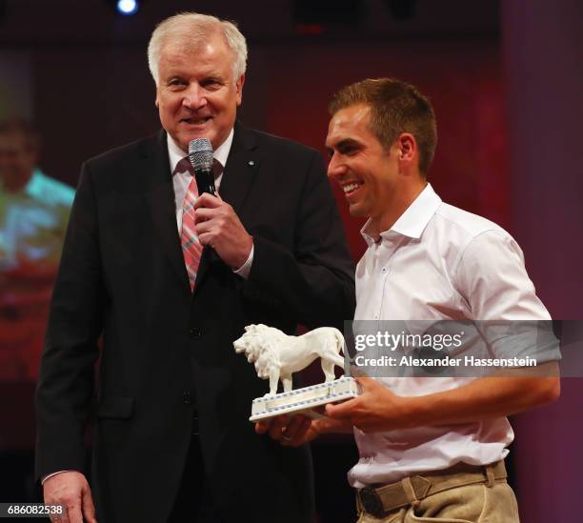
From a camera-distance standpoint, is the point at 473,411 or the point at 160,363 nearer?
the point at 473,411

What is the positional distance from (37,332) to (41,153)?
0.90 metres

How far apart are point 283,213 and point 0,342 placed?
516 centimetres

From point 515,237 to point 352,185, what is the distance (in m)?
4.49

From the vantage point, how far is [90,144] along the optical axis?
9531 mm

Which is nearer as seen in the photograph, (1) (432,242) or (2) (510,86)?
(1) (432,242)

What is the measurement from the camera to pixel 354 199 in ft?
12.8

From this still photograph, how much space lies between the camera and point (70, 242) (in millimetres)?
4449

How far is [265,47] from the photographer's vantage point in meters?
9.66

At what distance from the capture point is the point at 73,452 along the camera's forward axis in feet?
14.1

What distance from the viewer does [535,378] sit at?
3.25 meters

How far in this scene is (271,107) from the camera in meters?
9.67

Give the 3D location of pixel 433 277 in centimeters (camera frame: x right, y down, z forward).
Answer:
(27, 3, 354)

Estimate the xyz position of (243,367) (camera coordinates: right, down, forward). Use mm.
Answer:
(-106, 233, 4172)

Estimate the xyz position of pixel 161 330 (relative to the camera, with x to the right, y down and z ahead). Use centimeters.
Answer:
(-29, 15, 421)

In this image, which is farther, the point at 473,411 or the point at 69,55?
the point at 69,55

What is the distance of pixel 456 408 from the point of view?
3.29m

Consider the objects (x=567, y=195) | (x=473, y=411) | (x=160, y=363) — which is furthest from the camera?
(x=567, y=195)

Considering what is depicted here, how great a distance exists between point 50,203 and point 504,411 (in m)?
6.41

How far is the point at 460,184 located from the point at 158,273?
5.38 m

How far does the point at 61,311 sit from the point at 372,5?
538cm

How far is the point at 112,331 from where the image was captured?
4.32 m

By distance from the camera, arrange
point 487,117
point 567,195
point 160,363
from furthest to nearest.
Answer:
point 487,117, point 567,195, point 160,363
